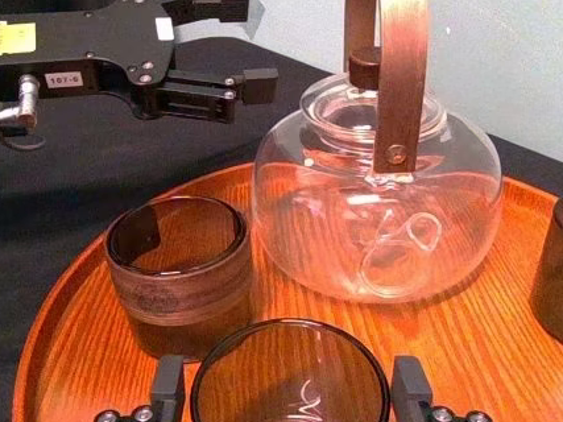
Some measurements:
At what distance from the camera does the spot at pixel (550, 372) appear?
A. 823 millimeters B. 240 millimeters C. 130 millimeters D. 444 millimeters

B

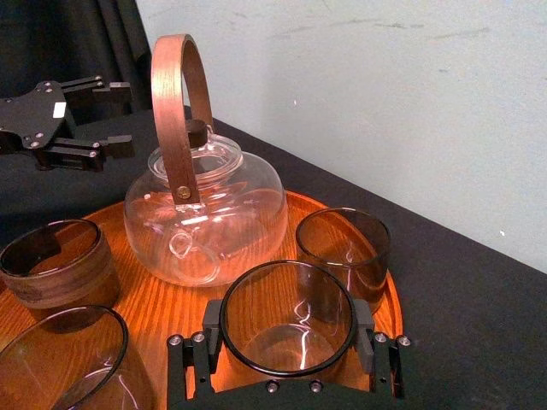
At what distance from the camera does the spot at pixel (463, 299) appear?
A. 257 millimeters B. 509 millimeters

A

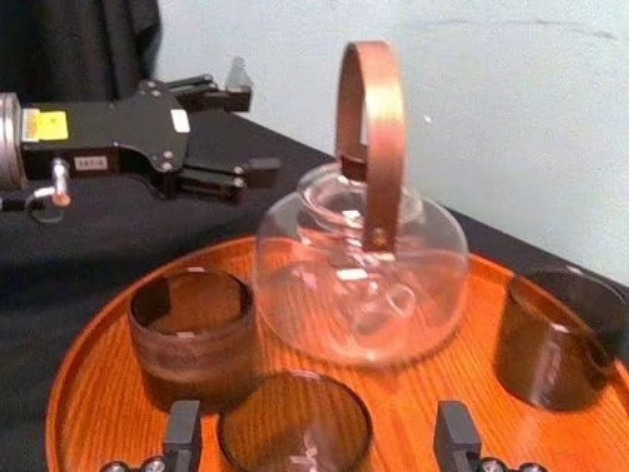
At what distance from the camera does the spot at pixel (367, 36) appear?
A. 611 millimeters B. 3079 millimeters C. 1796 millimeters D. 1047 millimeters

A

